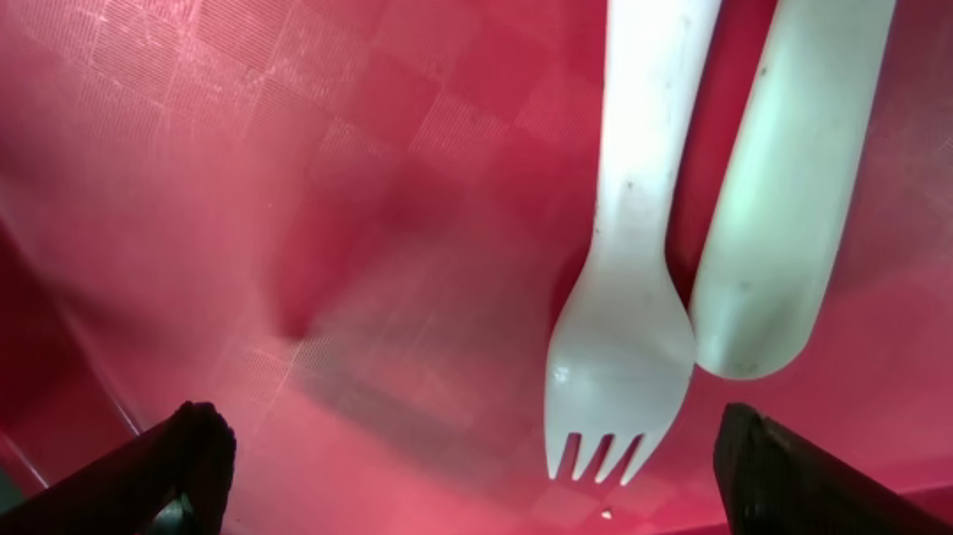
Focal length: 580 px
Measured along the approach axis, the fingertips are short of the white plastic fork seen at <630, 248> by 12 mm.
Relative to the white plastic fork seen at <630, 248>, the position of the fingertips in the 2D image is lower.
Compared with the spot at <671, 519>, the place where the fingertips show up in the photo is higher.
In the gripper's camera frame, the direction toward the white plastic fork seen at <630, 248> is up.
